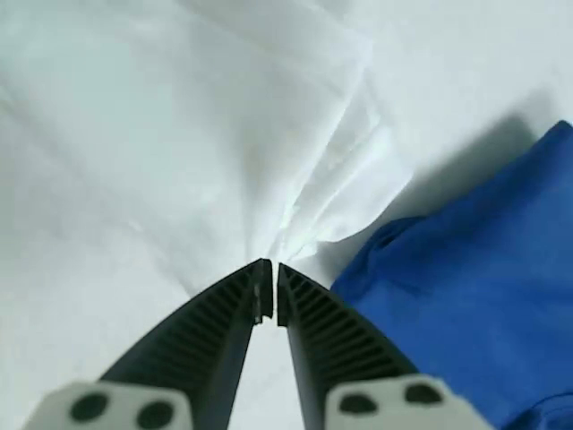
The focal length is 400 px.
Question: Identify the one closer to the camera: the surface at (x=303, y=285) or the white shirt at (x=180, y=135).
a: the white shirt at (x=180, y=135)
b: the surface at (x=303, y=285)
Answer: b

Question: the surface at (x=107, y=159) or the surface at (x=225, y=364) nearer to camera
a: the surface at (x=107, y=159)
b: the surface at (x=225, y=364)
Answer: b

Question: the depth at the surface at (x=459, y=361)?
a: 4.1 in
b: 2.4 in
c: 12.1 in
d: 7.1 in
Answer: d

